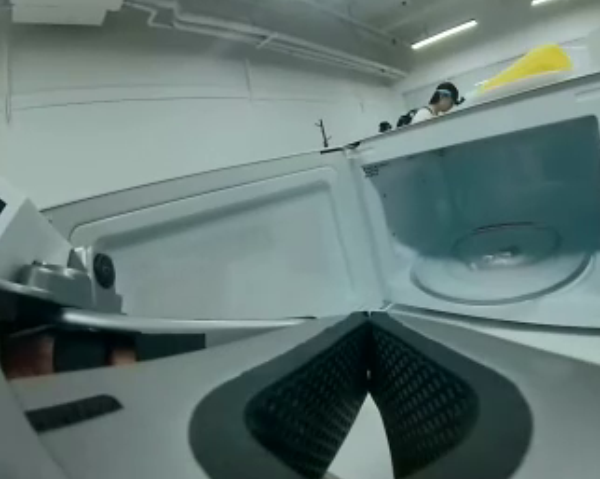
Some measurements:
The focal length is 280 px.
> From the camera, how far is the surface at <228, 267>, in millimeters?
307 mm
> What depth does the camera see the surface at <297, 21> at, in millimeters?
3059 mm
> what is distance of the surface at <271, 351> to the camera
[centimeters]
8.8 cm
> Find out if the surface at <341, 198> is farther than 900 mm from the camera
no
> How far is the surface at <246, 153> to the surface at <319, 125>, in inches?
44.6 in
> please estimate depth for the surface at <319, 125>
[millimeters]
3573 mm
